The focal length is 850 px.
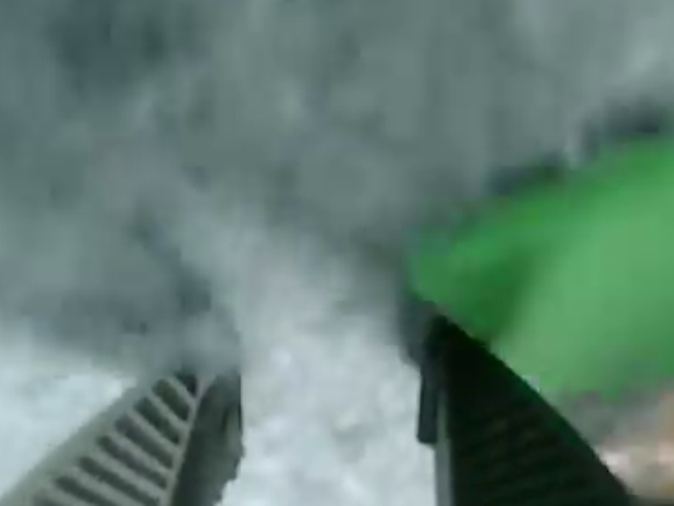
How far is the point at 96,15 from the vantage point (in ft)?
0.318

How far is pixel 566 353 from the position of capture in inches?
4.90

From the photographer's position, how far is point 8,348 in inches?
4.68

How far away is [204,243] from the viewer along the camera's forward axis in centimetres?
11.5

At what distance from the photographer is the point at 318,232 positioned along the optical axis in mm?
117

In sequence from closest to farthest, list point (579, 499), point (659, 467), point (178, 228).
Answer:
1. point (579, 499)
2. point (178, 228)
3. point (659, 467)

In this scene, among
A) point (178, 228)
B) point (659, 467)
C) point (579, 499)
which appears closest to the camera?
point (579, 499)

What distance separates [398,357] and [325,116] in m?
0.043

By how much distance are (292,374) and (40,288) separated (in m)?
0.039

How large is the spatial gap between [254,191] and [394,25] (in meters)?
0.028

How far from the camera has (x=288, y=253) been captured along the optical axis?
11.8 centimetres

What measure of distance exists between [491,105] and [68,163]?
0.179 feet

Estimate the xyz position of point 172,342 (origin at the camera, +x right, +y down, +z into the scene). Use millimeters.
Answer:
(-24, 13, 123)

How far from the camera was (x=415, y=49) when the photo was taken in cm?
10.4

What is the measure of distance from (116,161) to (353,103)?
0.031 m

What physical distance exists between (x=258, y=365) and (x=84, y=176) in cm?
3.9

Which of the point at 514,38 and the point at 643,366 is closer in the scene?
the point at 514,38

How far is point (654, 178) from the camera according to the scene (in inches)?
4.41

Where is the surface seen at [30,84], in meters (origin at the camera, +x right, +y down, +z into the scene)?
(-0.036, -0.020, 0.100)

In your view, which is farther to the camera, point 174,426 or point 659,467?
point 659,467

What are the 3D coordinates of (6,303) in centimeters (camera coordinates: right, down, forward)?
(-4.5, 0.7, 11.5)

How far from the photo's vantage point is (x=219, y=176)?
11.0cm

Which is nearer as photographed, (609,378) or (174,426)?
(174,426)
